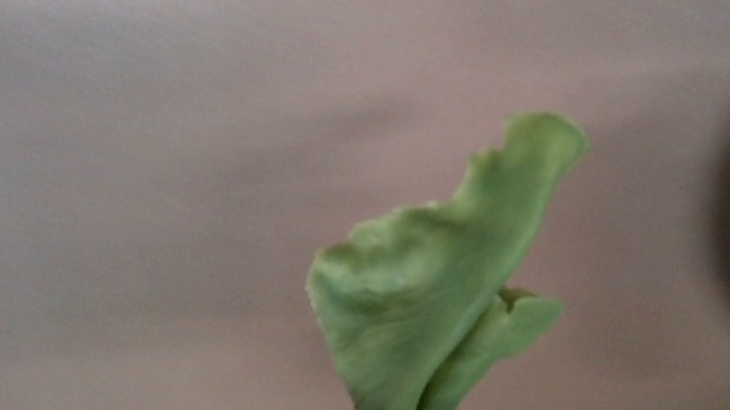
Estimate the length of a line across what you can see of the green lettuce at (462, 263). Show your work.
True span ≈ 3.9 cm
Edge pixels: (422, 205), (522, 348)
Span in pixels = √((522 - 422)² + (348 - 205)²) = 174 px
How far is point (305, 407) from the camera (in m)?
0.279
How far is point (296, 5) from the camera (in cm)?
21.8
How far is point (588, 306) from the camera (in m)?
0.259
